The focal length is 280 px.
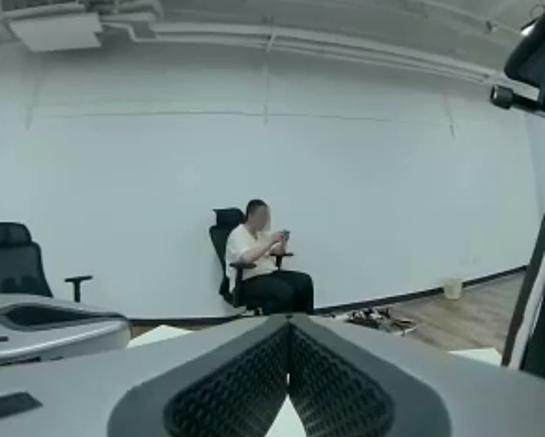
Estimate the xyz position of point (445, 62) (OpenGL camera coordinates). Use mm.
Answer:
(1987, 1736, -2566)

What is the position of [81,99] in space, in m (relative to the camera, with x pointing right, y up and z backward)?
(-1.999, 1.144, -2.447)

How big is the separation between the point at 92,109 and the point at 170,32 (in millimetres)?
1128

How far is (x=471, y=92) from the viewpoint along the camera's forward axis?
317.3 centimetres

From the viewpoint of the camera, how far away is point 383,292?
3069mm

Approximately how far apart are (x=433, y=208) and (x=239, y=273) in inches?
94.74

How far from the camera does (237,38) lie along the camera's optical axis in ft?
7.470

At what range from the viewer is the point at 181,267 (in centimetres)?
269.0

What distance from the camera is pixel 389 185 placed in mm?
3001

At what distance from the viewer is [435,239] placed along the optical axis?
10.287ft

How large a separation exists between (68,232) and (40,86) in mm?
1601

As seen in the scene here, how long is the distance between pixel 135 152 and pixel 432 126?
3.420m

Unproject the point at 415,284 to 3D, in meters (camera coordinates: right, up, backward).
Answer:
(1.674, -0.830, -3.132)

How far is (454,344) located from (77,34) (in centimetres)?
438.9

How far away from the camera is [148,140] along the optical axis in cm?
257.6

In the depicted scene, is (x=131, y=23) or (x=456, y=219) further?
(x=456, y=219)

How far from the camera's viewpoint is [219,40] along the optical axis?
225.4cm

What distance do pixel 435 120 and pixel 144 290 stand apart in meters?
3.837

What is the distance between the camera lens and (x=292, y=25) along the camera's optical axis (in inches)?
105.66

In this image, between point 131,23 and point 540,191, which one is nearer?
point 131,23
